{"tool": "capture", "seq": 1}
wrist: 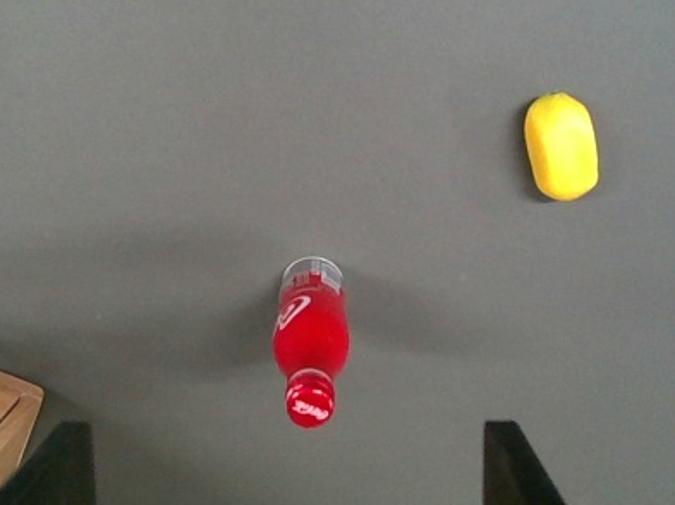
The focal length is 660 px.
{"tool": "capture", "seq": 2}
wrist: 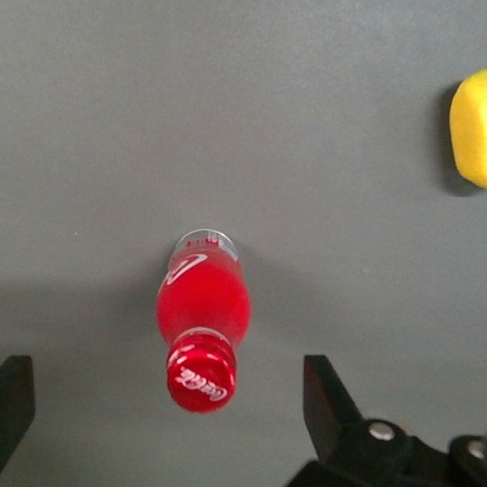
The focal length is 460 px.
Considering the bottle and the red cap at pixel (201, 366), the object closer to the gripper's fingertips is the red cap.
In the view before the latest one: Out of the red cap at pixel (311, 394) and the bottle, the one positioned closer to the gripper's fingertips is the red cap.
